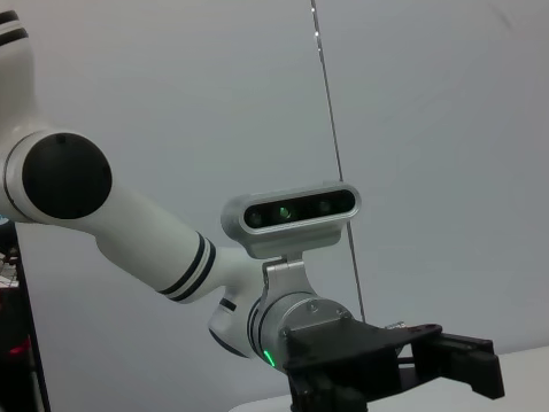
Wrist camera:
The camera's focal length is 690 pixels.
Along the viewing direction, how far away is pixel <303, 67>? roughly 33.9 in
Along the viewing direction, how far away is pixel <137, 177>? roughly 34.3 in
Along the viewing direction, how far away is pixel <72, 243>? roughly 34.3 in
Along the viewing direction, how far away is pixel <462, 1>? roughly 33.7 in
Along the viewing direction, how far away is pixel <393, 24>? roughly 33.7 in
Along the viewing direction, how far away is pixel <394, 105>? roughly 34.1 in
